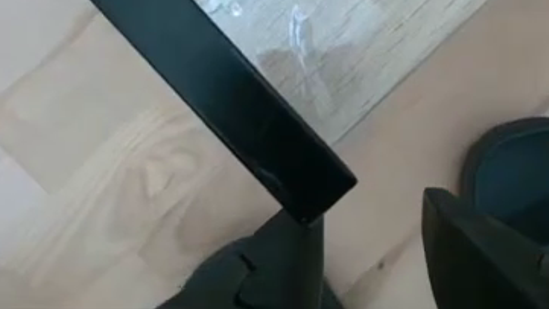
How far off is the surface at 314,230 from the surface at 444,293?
2.7 cm.
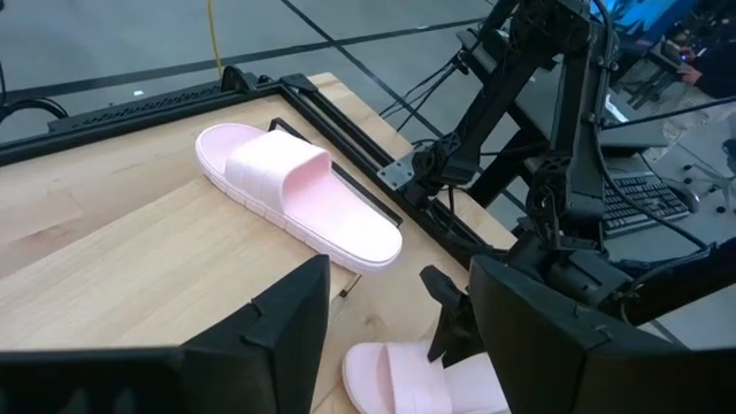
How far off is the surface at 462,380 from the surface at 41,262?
48.1 cm.
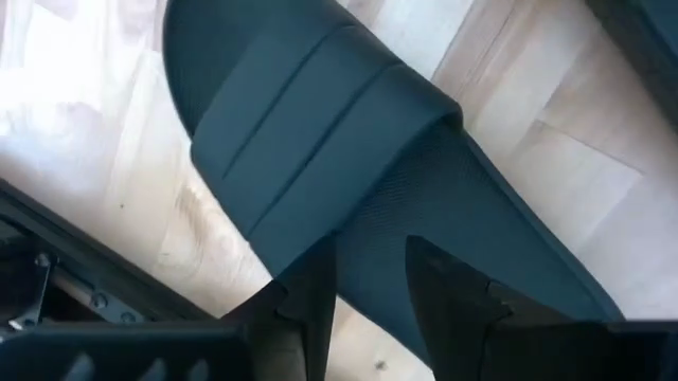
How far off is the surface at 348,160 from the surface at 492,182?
6.4 cm.
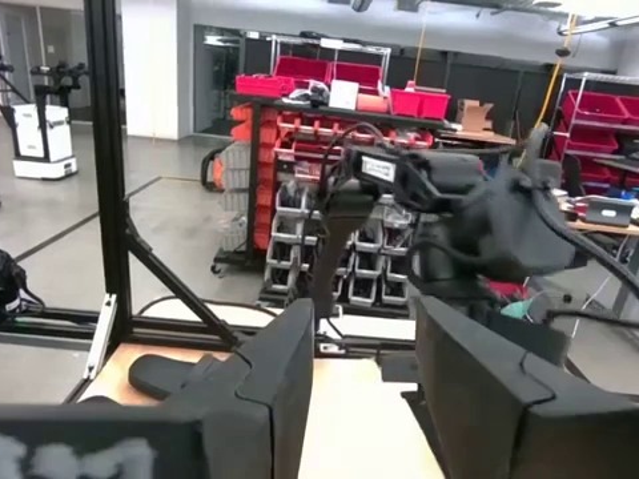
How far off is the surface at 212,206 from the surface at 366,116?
244.9 cm.
